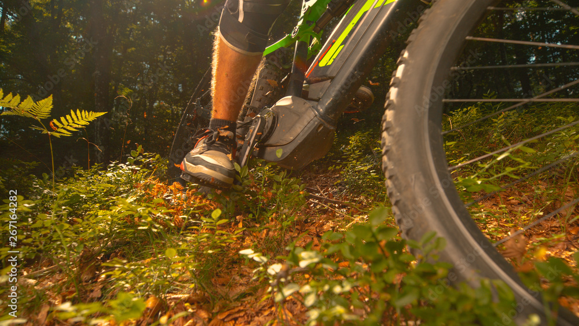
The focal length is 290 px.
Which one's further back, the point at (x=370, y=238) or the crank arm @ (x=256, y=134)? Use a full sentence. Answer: Of the point at (x=370, y=238) and the crank arm @ (x=256, y=134), the more remote from the camera is the crank arm @ (x=256, y=134).
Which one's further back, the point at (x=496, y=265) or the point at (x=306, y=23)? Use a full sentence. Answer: Of the point at (x=496, y=265) and the point at (x=306, y=23), the more remote from the camera is the point at (x=306, y=23).
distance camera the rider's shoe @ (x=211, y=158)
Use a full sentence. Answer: Seen from the camera, the rider's shoe @ (x=211, y=158) lies at a depth of 74.6 centimetres.
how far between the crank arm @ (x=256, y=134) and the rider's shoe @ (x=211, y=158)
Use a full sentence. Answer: The direct distance between the crank arm @ (x=256, y=134) and the rider's shoe @ (x=211, y=158) works out to 13.0 centimetres.
